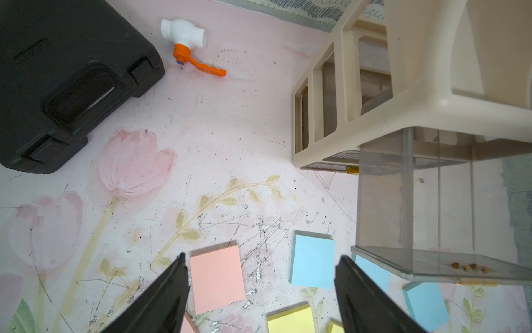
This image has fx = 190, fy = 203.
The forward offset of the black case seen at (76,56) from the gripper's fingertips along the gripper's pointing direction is 222 millimeters.
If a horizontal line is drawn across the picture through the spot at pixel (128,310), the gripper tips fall above it.
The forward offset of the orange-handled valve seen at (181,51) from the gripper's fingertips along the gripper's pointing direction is 309 millimeters.
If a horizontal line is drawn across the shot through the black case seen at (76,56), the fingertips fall below it.
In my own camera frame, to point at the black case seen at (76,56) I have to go up.
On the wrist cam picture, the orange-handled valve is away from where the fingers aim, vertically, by 102 millimeters up.
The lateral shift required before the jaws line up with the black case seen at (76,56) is 251 millimeters left.
